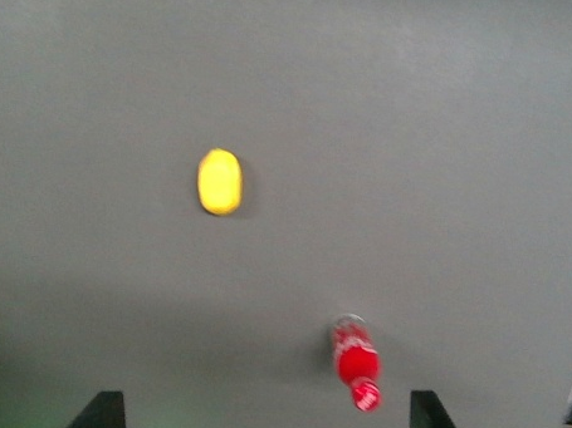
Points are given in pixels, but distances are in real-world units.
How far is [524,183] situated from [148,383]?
22.78 inches

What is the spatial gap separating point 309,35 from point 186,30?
5.99 inches

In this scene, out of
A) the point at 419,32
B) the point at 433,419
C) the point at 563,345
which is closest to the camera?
the point at 433,419

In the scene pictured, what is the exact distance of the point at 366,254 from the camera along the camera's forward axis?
0.643 metres

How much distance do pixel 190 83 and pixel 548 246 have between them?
51.5cm

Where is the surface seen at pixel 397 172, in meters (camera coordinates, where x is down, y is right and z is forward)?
(-0.053, 0.145, 0.627)

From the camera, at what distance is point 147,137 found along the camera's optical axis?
62.6 centimetres

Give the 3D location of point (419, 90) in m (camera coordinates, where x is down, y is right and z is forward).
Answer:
(-0.155, 0.168, 0.612)

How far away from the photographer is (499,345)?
0.658 m

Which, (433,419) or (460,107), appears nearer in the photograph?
(433,419)

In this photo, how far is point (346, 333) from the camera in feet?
1.958

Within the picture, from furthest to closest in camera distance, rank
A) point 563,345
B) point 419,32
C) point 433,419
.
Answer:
point 563,345
point 419,32
point 433,419

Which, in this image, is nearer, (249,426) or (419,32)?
(419,32)

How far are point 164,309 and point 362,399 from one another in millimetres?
308

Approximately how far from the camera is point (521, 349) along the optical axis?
65.9 cm

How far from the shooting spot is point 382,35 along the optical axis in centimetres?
60.4

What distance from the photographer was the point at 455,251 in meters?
0.641

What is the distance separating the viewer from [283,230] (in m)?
0.640

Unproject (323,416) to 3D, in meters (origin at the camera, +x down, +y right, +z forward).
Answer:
(0.289, 0.054, 0.678)

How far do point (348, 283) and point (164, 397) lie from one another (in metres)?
0.308

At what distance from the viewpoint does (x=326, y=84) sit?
613 millimetres

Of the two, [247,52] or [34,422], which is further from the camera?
[34,422]

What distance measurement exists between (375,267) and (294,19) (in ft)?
1.092
